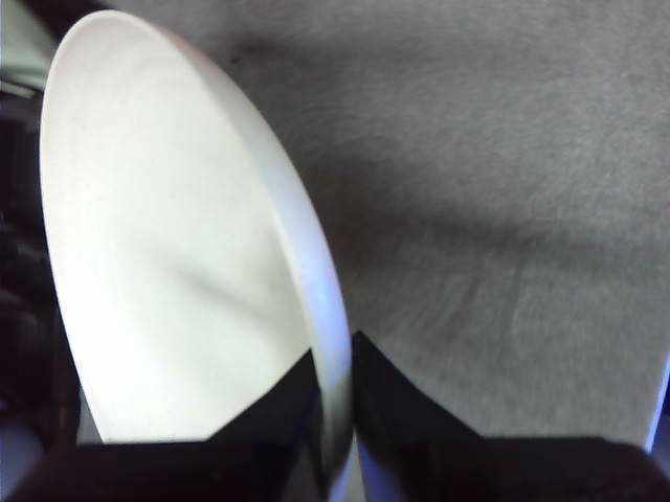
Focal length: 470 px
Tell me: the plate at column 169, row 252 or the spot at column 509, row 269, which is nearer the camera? The plate at column 169, row 252, it seems.
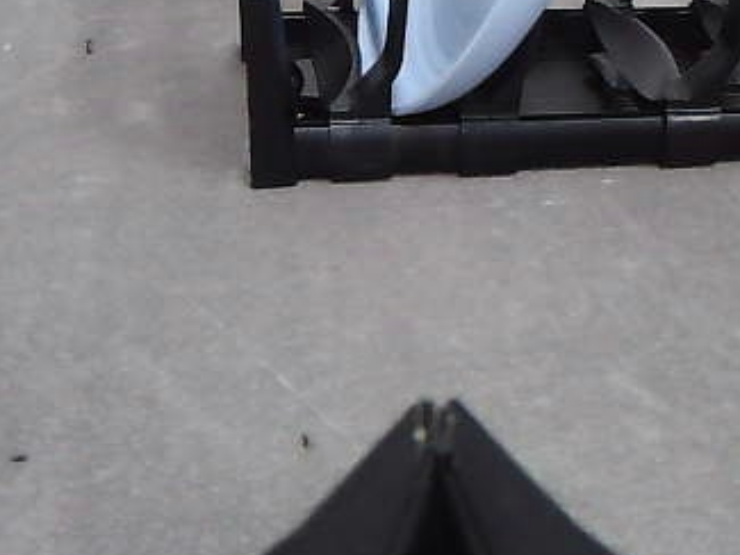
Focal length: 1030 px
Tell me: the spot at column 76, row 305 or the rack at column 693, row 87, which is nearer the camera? The spot at column 76, row 305, it seems.
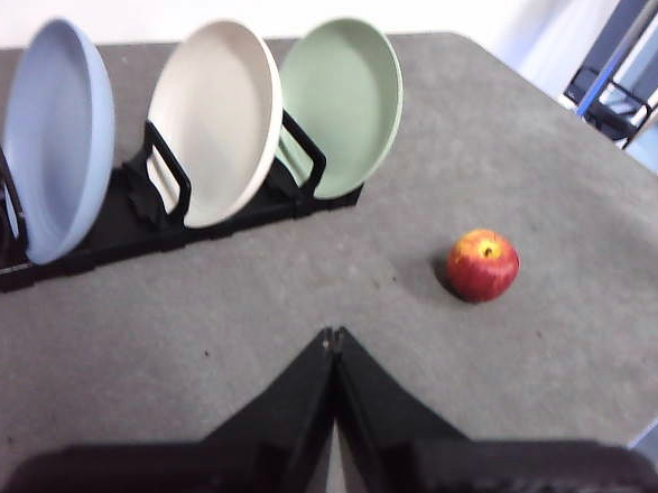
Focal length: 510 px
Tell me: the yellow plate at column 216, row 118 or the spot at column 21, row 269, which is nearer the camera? The spot at column 21, row 269, it seems.
